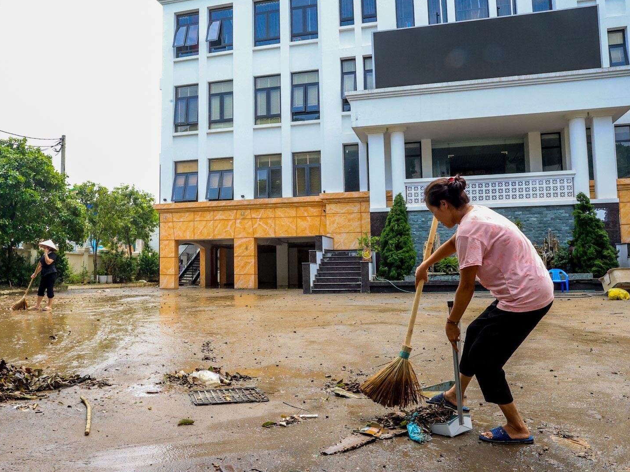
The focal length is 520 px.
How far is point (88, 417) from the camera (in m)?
3.928
